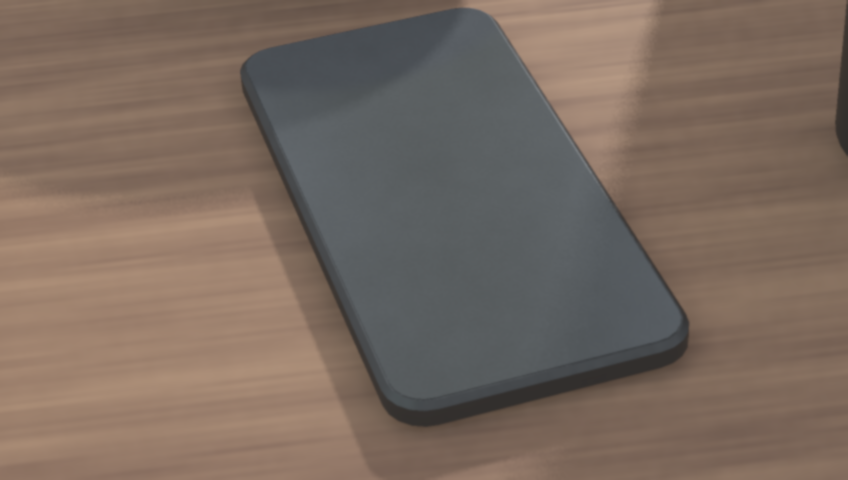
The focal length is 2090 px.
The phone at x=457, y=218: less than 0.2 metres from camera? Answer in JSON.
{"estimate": false}
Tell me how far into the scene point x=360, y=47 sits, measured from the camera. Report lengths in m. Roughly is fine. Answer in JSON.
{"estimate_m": 0.58}
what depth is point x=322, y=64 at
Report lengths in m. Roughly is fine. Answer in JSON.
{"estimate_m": 0.57}
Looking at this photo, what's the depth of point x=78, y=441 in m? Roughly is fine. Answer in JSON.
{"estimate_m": 0.47}
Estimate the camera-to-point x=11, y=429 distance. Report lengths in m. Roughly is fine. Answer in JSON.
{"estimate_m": 0.48}
